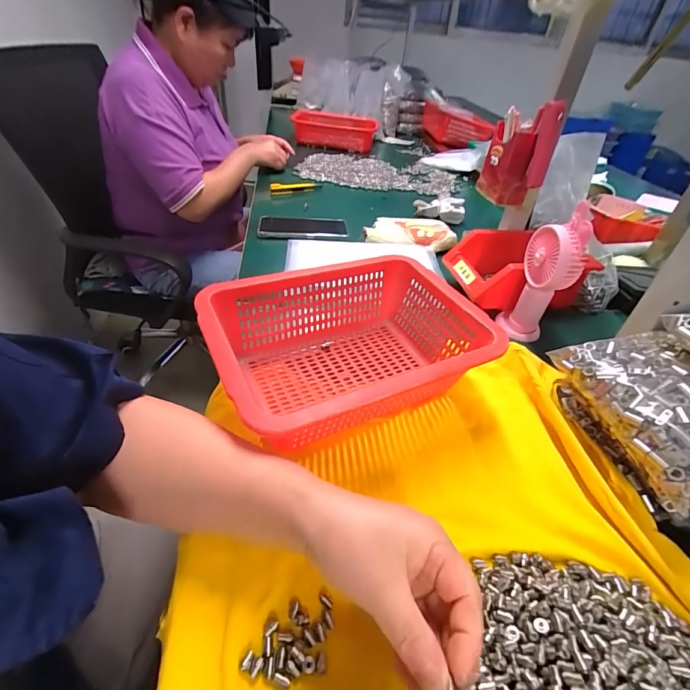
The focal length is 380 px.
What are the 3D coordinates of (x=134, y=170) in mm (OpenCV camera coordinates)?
(-450, -373, 810)

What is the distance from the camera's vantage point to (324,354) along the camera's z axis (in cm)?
44.4

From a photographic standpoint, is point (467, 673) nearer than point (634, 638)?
Yes

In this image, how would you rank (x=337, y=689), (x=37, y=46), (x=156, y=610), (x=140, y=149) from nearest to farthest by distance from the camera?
(x=337, y=689) < (x=156, y=610) < (x=140, y=149) < (x=37, y=46)

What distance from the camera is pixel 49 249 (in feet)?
3.276

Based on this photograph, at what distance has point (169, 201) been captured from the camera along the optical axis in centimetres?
84.2

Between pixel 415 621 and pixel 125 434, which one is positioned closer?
pixel 415 621

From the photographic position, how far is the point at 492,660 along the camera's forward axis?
238mm

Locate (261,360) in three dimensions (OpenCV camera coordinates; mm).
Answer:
(-93, 17, 421)

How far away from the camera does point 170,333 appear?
1.396 m

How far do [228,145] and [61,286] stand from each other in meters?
0.599

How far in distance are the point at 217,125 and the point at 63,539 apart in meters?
0.979

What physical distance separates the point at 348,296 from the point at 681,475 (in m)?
0.339

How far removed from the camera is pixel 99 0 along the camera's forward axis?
801 mm

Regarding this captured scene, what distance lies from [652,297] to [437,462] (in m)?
0.266

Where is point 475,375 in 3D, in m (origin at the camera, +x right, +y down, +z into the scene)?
(0.151, 0.036, 0.440)

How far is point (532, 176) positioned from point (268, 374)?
17.78 inches

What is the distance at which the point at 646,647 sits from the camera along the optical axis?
23.7 cm

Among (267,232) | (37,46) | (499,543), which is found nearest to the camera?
(499,543)

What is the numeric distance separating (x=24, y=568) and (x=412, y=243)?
0.641 meters

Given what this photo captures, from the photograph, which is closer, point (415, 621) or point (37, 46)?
point (415, 621)

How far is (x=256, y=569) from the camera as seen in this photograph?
0.877 feet

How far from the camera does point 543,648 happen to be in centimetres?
23.7
